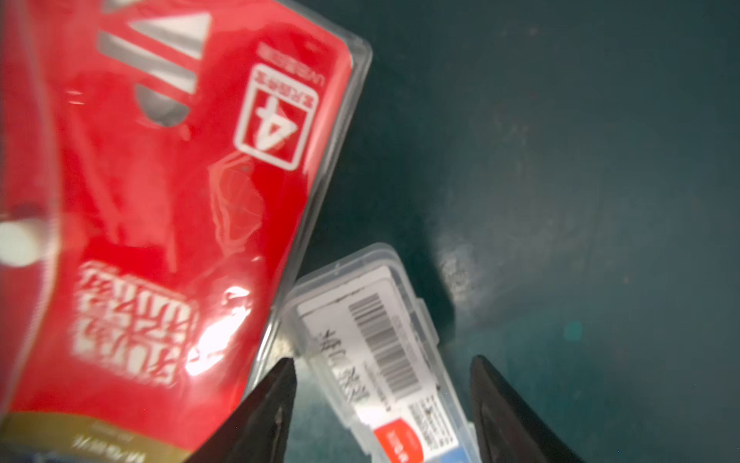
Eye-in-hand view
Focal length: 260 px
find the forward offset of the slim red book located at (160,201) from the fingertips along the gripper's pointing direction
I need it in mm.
10 mm
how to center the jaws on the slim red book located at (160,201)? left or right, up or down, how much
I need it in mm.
Left 63 mm; up 60 mm
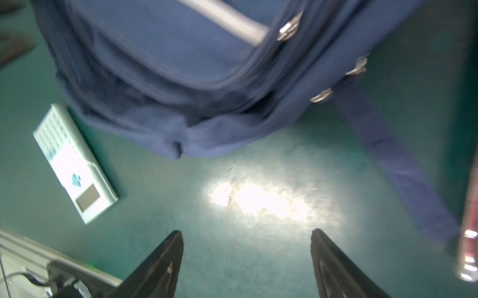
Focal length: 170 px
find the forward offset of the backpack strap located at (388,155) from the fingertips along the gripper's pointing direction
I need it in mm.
68 mm
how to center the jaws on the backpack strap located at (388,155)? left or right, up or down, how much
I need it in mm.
Right 131 mm; up 17 mm
